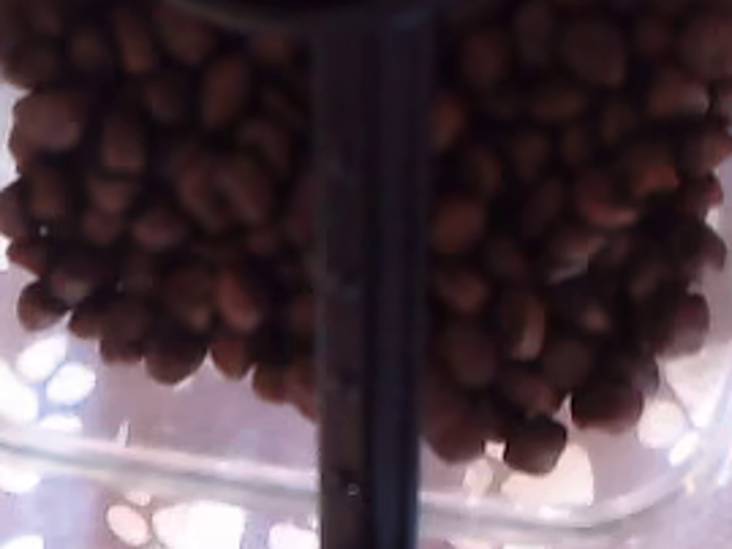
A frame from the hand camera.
Input: Pixel (93, 376) and the cat food seen at (137, 194): which is further from the camera?
Output: pixel (93, 376)
Input: Give me the range from the camera to the spoon seen at (366, 411). In mm, please. No need to be exact.
Output: 102
Input: Which one is more distant from the lens: pixel (344, 449) or pixel (142, 44)?
Output: pixel (142, 44)
Input: I'd like the distance from the camera to pixel (681, 245). In mm, please. No need to be exact.
Output: 161
Input: So how far is the spoon seen at (366, 411) from the cat food seen at (137, 194) (mm)? No need to be exact.
Output: 84
Input: So how far away from us is pixel (330, 496) in this picture (mm)? No need to be exact.
Output: 106
